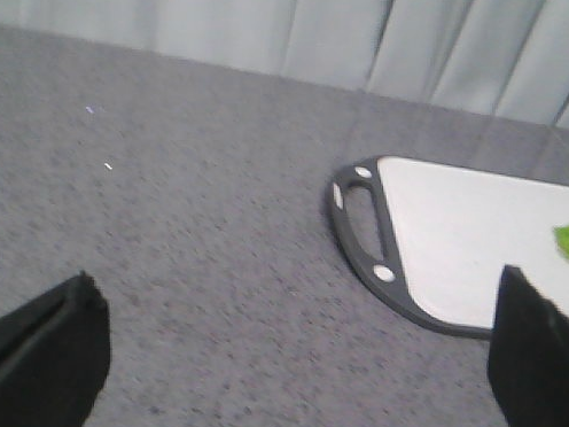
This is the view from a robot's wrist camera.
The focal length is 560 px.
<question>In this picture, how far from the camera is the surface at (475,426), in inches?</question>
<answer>Approximately 13.2 in.</answer>
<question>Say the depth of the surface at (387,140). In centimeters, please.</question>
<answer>That's 62.9 cm.</answer>
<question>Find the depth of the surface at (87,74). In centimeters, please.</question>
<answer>Depth: 61.0 cm.</answer>
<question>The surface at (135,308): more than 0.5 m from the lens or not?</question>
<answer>no</answer>
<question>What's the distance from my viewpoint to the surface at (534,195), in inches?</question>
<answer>22.7 in from the camera.</answer>
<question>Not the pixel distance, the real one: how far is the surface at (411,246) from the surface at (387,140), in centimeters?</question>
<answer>Somewhere around 20.2 cm.</answer>
